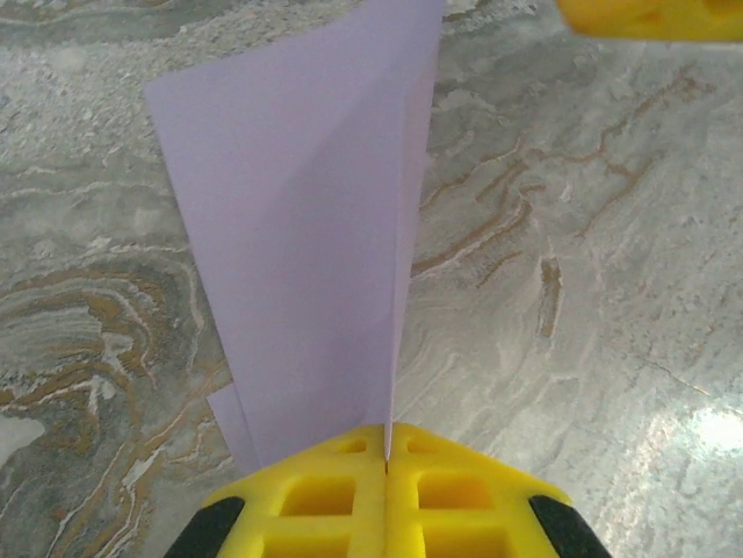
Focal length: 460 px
How far does the hand have to reach forward to get level with the lilac paper plane at [293, 140]? No need to be exact. Tell me briefly.
Answer: Looks like 8 cm.
Should you shift left or right to be lined up with the lilac paper plane at [293, 140]? Tell me briefly.
Answer: left
wrist camera vertical offset from the gripper's centerline to the lilac paper plane at [293, 140]
No need to be exact. Tell me briefly.
Answer: Jog 5 cm up.
